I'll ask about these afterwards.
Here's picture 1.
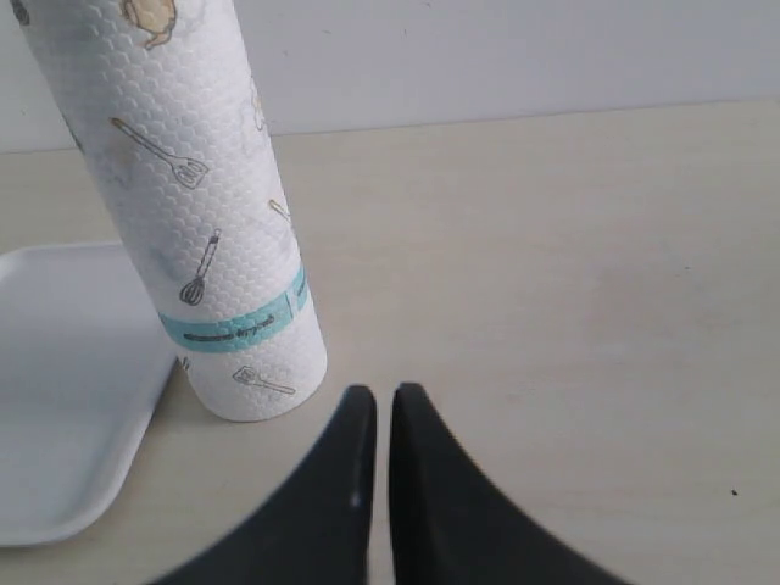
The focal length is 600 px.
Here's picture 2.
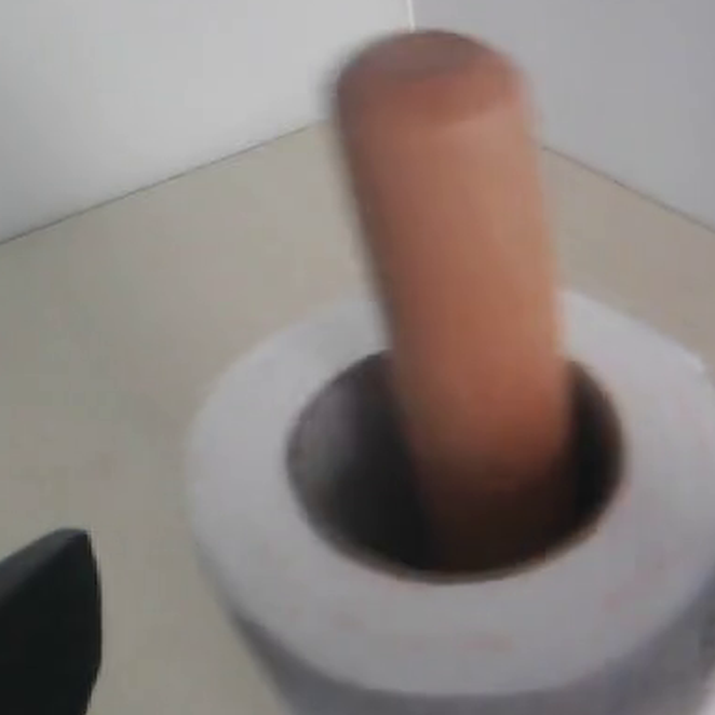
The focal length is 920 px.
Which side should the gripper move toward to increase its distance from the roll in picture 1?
Right.
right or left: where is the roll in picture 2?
Right.
